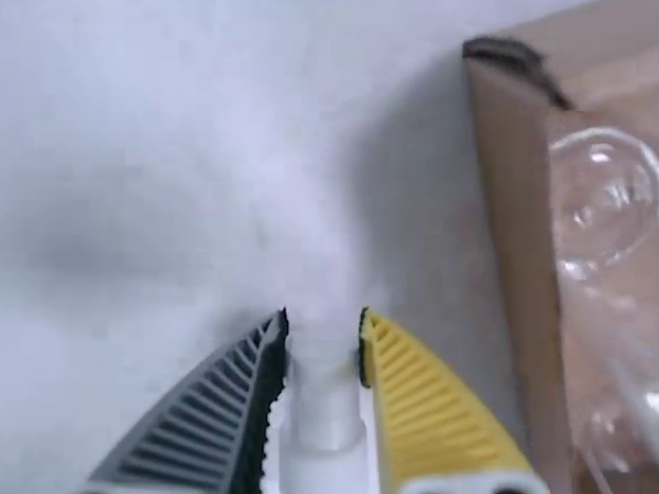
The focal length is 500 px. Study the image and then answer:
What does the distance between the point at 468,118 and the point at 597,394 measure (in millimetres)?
100

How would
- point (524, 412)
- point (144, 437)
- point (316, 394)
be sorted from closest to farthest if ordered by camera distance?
point (144, 437), point (316, 394), point (524, 412)

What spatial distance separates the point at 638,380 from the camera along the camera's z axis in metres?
0.160

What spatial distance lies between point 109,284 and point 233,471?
86 millimetres

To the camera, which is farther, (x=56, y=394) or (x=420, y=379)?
(x=56, y=394)

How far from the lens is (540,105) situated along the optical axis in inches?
3.10

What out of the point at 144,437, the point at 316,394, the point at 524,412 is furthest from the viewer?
the point at 524,412

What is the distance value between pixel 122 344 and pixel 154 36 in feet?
0.299

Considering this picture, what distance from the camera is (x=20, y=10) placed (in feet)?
0.399

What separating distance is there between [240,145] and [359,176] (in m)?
0.033

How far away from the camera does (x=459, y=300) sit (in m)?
0.148

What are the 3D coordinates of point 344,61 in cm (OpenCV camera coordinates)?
(0.4, -4.6, 12.4)

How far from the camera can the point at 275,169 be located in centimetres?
13.5

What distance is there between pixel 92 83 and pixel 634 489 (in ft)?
0.663

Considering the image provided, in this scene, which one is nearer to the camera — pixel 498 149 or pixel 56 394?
pixel 498 149

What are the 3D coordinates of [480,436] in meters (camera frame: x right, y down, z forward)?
(0.028, 0.035, 0.091)

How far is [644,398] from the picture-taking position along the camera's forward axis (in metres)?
0.160

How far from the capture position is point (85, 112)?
13.1 cm

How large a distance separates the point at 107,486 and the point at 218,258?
77 millimetres

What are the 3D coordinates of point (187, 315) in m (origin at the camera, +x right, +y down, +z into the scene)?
(-0.043, 0.021, 0.153)

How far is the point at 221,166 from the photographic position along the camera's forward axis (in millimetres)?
135

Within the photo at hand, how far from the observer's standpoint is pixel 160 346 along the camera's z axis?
157 millimetres

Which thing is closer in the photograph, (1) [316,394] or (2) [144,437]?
(2) [144,437]
